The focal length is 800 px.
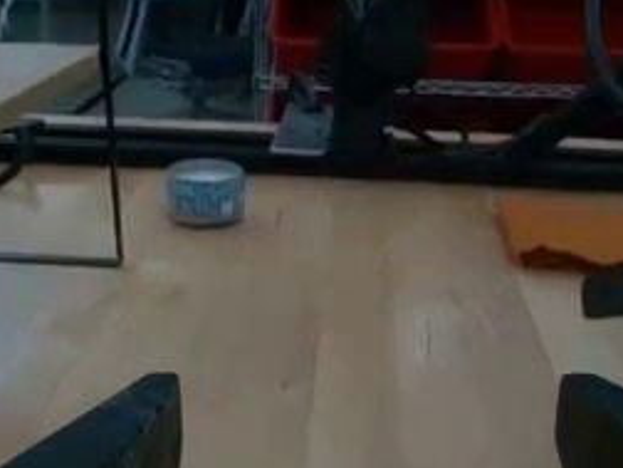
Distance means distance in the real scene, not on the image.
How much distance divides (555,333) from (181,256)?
265 mm

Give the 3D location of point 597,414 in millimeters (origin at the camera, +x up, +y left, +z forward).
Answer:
(-21, -34, 94)

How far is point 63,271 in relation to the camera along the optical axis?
549 mm

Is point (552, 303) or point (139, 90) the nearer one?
point (552, 303)

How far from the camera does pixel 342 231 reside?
0.637 m

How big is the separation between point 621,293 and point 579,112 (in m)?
0.488

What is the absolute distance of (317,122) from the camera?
86.0 centimetres

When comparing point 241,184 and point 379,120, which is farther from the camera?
point 379,120

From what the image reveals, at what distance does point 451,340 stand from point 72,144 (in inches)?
18.23

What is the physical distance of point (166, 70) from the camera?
3519 mm

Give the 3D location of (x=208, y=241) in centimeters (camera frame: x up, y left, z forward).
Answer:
(-0.6, 7.9, 61.1)

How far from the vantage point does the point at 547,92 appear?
2203 mm

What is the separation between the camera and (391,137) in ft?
2.565

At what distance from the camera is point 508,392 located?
1.417 feet

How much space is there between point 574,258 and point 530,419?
21.3cm

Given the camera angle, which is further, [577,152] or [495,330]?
[577,152]

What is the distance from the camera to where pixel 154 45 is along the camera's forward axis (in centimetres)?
355.6

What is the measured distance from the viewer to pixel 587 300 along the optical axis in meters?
0.323

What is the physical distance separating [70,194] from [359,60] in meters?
0.277

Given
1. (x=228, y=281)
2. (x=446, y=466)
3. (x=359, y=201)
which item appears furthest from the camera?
(x=359, y=201)

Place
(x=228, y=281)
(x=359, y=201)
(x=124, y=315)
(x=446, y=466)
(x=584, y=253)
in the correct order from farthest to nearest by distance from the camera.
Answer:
1. (x=359, y=201)
2. (x=584, y=253)
3. (x=228, y=281)
4. (x=124, y=315)
5. (x=446, y=466)

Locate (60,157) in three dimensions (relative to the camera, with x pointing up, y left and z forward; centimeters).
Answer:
(7.4, 24.5, 78.0)

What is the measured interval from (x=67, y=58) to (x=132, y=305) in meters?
0.156
